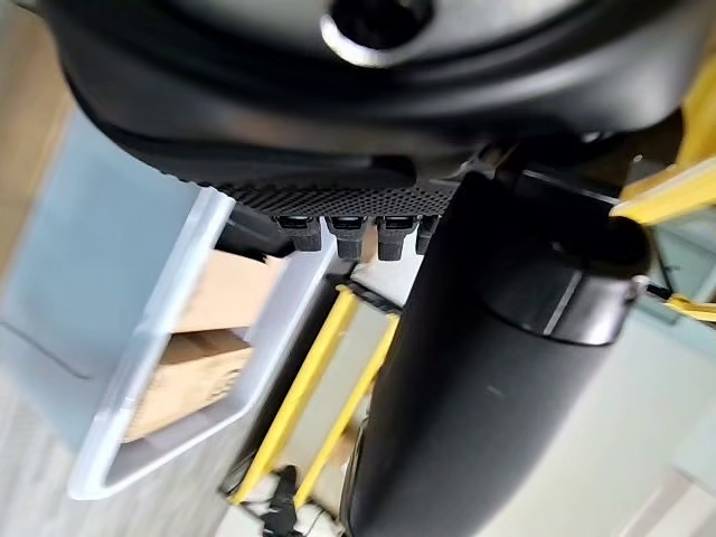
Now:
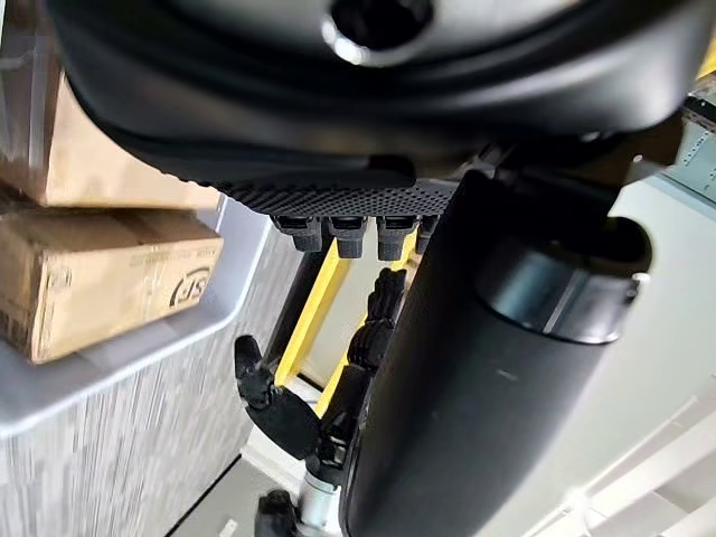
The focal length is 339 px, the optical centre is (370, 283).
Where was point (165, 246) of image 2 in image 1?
[218, 356]
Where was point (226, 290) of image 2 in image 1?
[246, 386]
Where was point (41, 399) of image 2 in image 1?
[123, 475]
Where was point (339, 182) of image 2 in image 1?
on the gripper
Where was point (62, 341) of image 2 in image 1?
[140, 429]
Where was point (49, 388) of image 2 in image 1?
[128, 467]
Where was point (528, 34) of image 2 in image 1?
on the gripper
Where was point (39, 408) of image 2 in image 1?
[122, 482]
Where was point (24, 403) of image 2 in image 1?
[112, 477]
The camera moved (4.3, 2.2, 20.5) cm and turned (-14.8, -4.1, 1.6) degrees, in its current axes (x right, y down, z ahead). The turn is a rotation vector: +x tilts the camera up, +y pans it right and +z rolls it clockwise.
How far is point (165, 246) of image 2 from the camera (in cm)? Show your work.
In image 1: (218, 356)
Lens distortion: small
With the camera's turn undone = (218, 356) rotated by (14.8, 4.1, -1.6) degrees = (250, 270)
Disparity in x = 250 − 165 = 85 px
Pixels from centre = 250 − 370 = -120 px
Depth = (focal length × move right − pixels from centre × move ahead) ÷ disparity = (339 × 4.3 − (-120) × 20.5) ÷ 85 = (1457.7 − (-2460)) ÷ 85 = 3917.7 ÷ 85 = 46.1 cm
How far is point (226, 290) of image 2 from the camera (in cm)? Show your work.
In image 1: (246, 386)
Lens distortion: small
With the camera's turn undone = (246, 386) rotated by (14.8, 4.1, -1.6) degrees = (279, 297)
Disparity in x = 279 − 226 = 53 px
Pixels from centre = 279 − 370 = -91 px
Depth = (focal length × move right − pixels from centre × move ahead) ÷ disparity = (339 × 4.3 − (-91) × 20.5) ÷ 53 = (1457.7 − (-1865.5)) ÷ 53 = 3323.2 ÷ 53 = 62.7 cm
